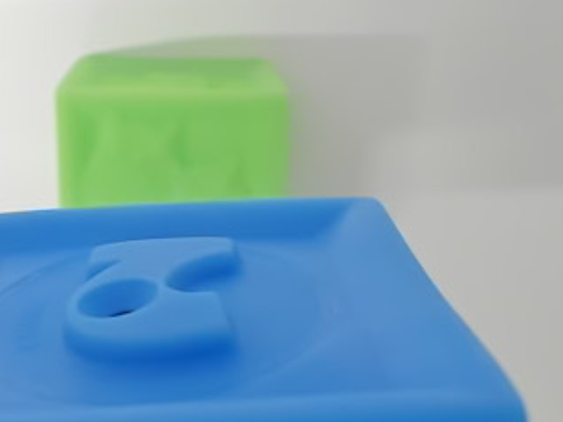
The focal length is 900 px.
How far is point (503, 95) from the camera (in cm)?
25.6
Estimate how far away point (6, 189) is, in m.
0.264
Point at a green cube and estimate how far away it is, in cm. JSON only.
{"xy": [155, 129], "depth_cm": 20.6}
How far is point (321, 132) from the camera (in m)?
0.259
